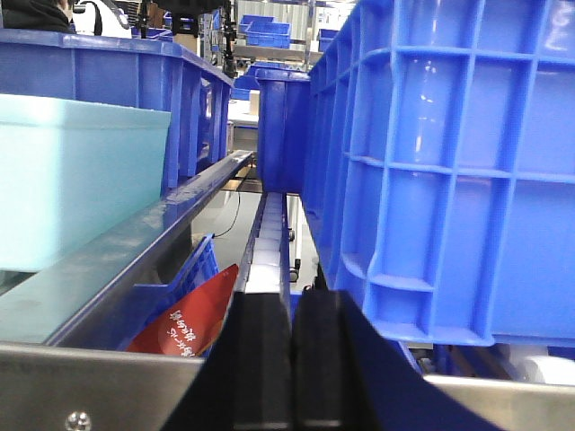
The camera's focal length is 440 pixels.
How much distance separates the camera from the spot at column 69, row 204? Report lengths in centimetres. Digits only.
28.4
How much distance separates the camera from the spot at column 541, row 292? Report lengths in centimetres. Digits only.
22.8
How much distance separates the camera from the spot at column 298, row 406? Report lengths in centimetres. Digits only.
7.2
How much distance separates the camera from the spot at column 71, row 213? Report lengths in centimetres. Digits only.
28.8
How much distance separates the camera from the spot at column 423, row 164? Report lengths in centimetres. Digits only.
20.7
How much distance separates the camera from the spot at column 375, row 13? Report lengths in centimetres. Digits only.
21.7
